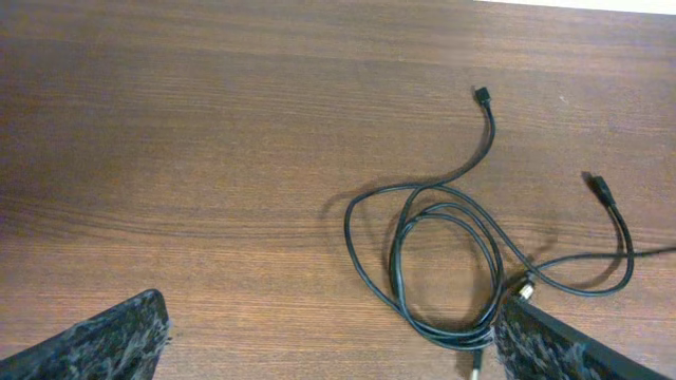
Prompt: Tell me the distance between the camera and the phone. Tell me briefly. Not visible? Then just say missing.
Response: missing

Prompt: My fingers vs the coil at x=444, y=264: how far apart, left to right? Tell me briefly. Not visible? Then just say missing.
Response: Around 11.5 cm to the right.

